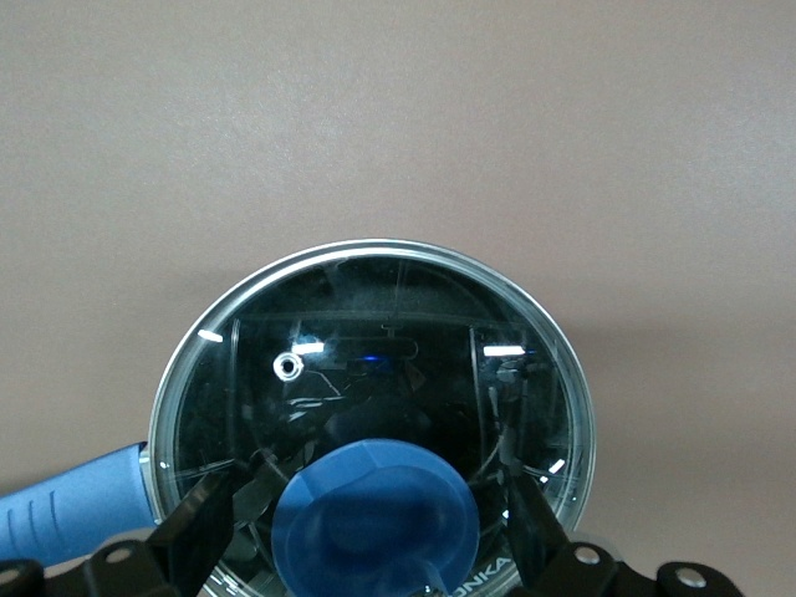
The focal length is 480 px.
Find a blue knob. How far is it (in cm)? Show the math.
Position in the image: (372, 521)
Opposite edges: (274, 518), (478, 518)
Size in the image = 478 − 274 = 204 px
Real size ≈ 5.9 cm
Distance = focal length × real size / size in the image = 480 × 5.9 / 204 = 13.9 cm
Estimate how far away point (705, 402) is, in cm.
28.3
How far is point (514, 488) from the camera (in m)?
0.139
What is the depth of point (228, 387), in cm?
17.6
